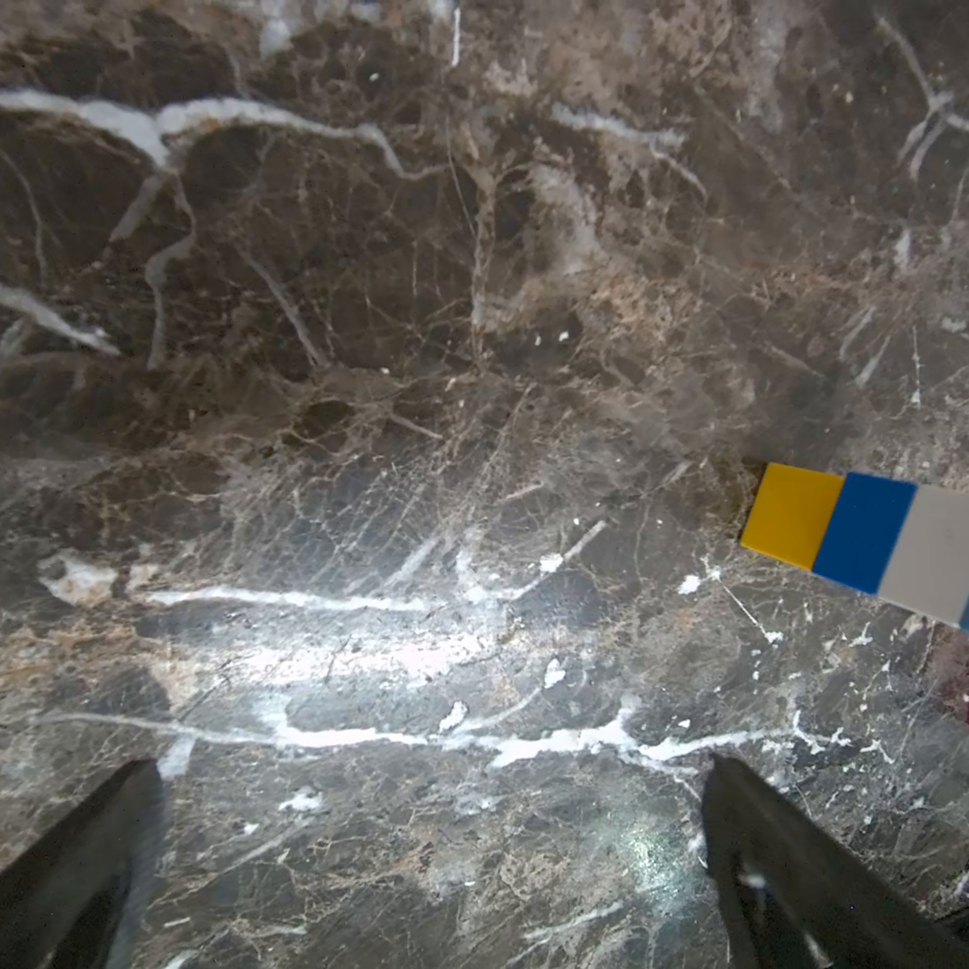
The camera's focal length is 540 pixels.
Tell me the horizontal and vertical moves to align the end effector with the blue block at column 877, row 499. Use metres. 0.130 m to the right, then 0.014 m up
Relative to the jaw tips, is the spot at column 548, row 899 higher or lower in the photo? lower
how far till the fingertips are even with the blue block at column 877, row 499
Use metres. approx. 0.076 m
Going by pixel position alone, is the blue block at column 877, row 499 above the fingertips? yes
